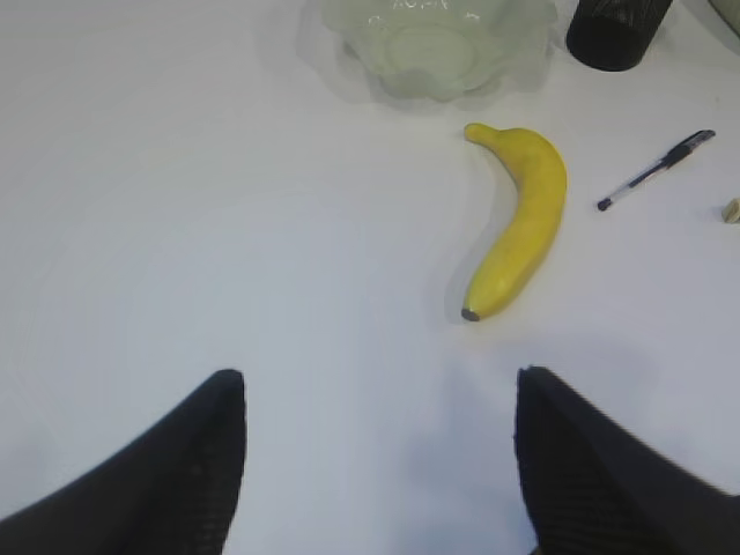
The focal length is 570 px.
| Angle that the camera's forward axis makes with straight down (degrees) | 30 |
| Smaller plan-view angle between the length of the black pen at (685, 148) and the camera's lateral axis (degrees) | 37 |
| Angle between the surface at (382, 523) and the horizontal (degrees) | 0 |
